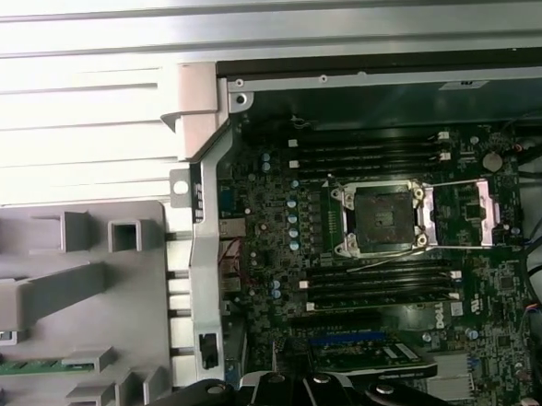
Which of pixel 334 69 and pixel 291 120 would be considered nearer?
pixel 334 69

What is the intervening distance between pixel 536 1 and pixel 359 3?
196mm

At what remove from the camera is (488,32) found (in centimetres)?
40.0

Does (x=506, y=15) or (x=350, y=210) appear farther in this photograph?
(x=506, y=15)

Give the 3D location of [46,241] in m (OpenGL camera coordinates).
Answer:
(-0.229, -0.040, -0.369)

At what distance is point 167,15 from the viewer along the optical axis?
0.391 metres

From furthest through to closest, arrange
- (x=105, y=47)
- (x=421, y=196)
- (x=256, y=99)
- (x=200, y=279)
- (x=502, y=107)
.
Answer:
1. (x=105, y=47)
2. (x=421, y=196)
3. (x=502, y=107)
4. (x=256, y=99)
5. (x=200, y=279)

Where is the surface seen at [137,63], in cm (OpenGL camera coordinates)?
(-14.1, 14.7, -38.7)

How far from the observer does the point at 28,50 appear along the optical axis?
15.15 inches

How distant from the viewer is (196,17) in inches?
15.41

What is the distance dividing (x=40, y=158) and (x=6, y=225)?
0.075 meters

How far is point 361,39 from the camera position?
39.6 centimetres

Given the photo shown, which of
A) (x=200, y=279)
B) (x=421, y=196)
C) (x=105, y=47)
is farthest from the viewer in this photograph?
(x=105, y=47)

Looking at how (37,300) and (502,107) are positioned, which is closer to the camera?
(37,300)

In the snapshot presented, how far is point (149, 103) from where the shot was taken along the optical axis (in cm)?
38.5

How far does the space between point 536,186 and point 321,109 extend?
0.267 metres

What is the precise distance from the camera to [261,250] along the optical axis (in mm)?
359

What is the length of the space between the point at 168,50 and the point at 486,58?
0.990 feet

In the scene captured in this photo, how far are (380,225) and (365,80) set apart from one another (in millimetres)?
180

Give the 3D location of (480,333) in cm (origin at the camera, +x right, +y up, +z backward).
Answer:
(21.1, -13.1, -36.2)

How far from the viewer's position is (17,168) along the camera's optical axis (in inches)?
14.90

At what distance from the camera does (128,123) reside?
1.258 ft
